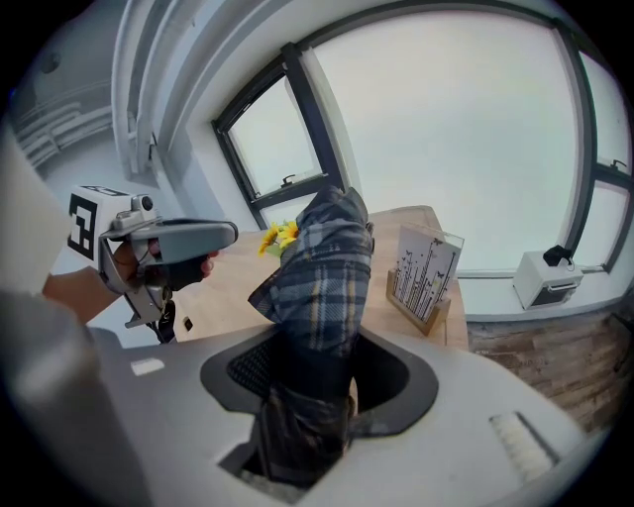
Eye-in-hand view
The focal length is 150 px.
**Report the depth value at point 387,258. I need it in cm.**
34.4 cm.

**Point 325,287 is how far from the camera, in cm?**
8.5 cm.

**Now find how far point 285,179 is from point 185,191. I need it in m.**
1.181 m.

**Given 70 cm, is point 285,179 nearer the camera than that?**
No.

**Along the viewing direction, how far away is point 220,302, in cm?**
42.7 cm.

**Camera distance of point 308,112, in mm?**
633 mm.

